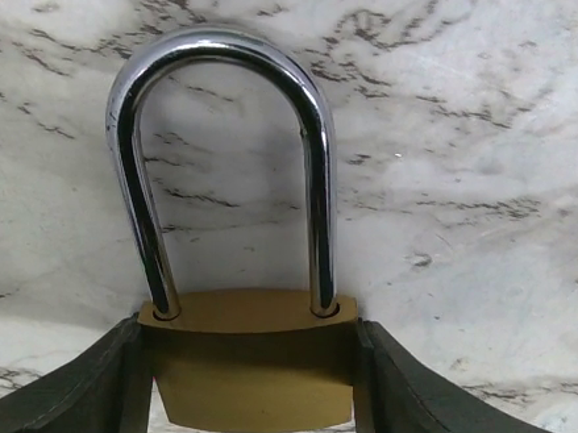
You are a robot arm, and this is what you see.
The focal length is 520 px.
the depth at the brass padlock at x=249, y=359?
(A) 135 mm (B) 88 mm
A
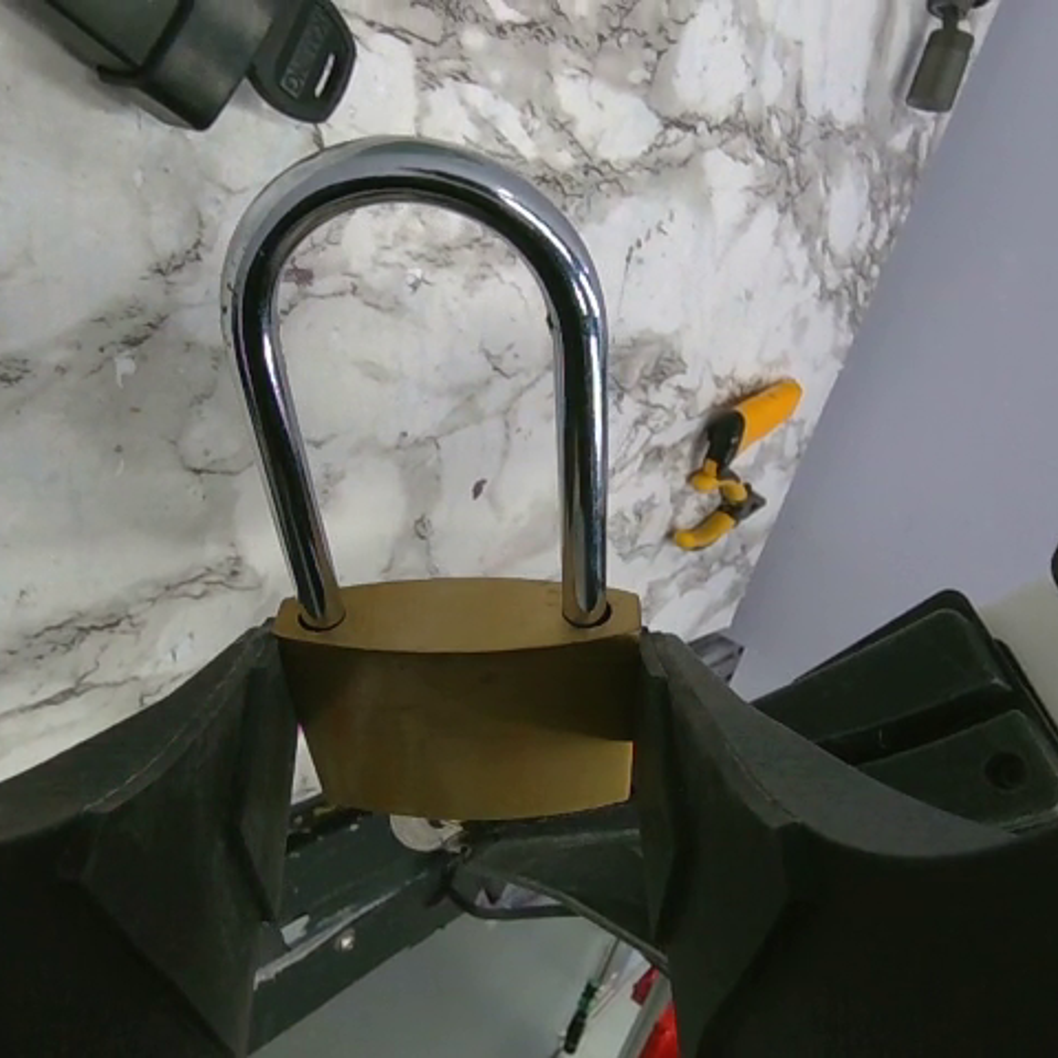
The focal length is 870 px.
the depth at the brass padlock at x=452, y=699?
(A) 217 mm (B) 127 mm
B
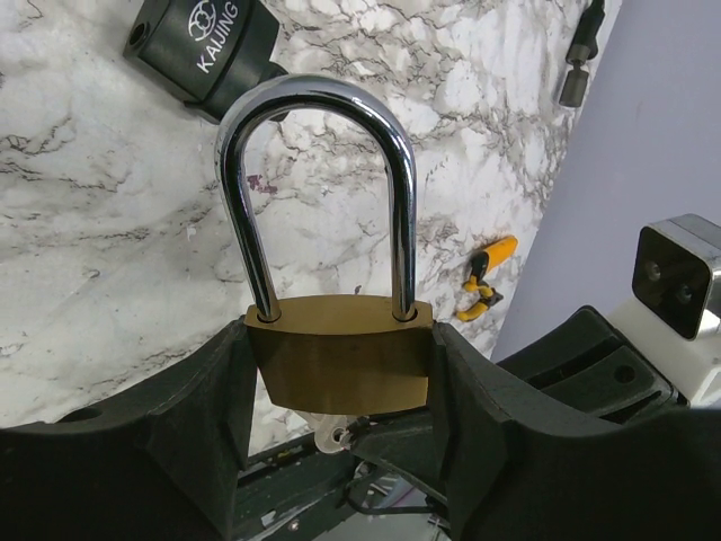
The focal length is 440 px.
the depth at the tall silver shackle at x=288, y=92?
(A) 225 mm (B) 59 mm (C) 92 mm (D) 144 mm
C
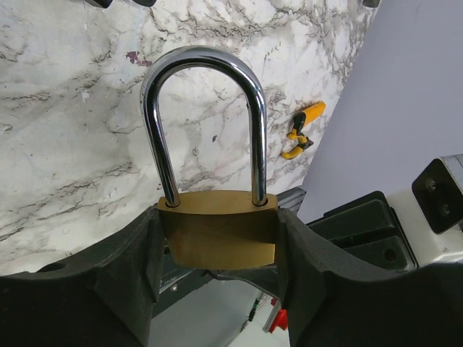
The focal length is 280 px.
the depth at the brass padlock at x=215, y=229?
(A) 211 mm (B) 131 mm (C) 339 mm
B
